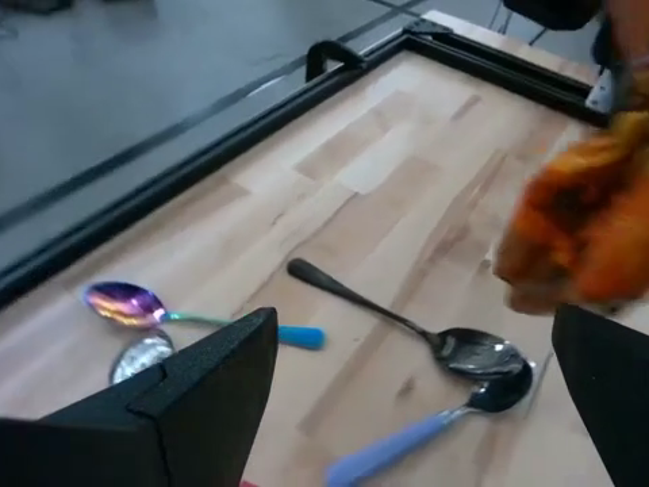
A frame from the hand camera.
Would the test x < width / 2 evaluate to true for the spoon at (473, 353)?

no

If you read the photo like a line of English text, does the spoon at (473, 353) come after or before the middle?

after

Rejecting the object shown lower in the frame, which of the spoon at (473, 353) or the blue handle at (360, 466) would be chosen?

the spoon

